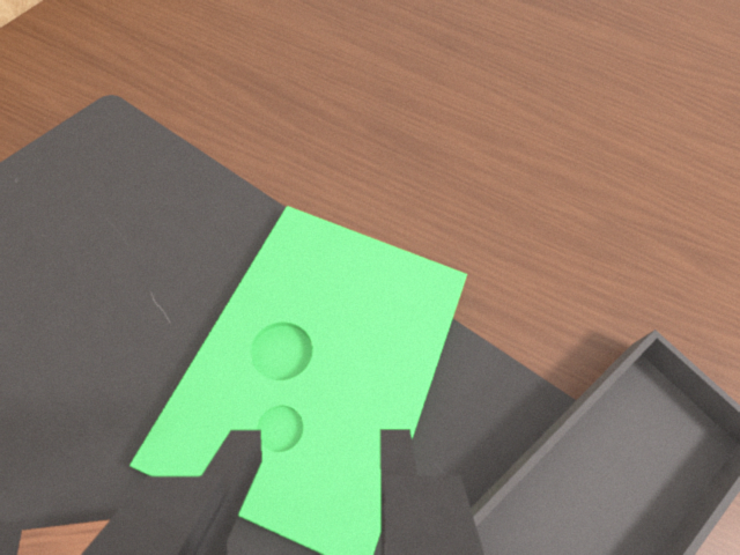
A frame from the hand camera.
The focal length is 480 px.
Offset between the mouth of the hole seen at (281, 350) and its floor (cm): 0.7
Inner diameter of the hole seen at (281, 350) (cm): 3.8
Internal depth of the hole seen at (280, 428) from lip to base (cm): 0.4
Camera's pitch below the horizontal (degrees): 61
